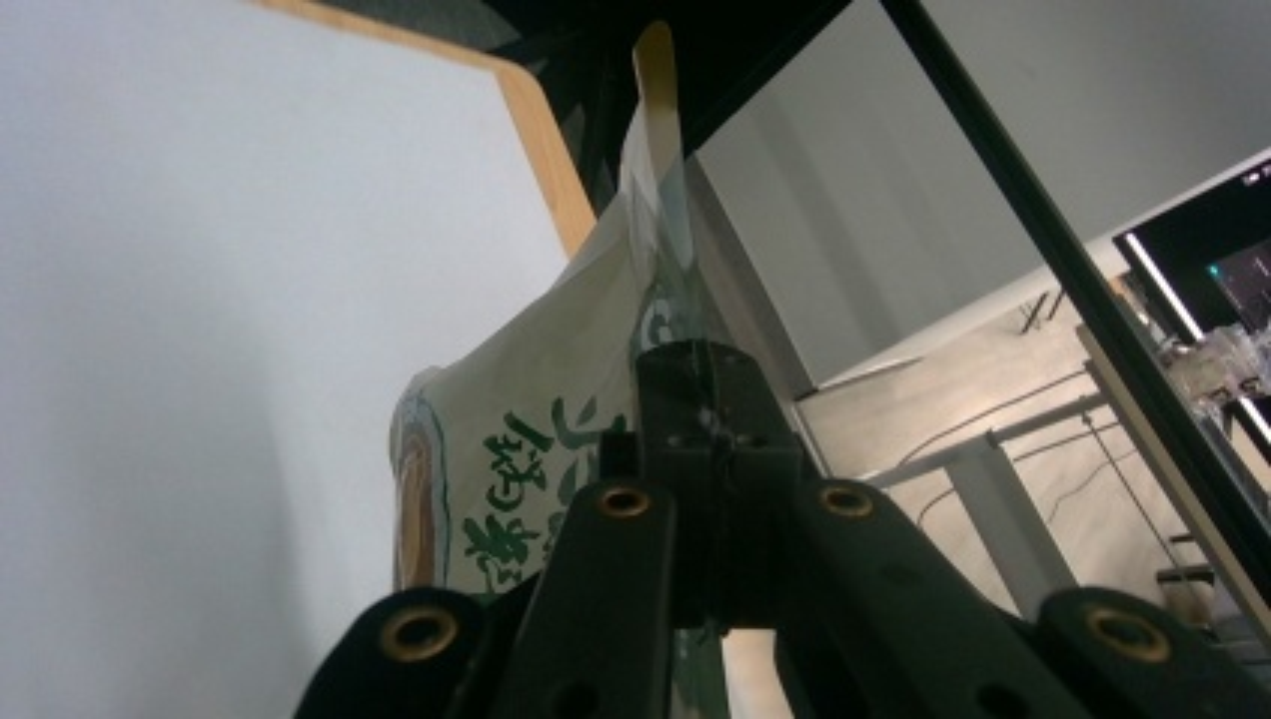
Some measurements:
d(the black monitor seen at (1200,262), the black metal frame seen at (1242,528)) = 722 millimetres
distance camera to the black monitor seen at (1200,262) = 1167 millimetres
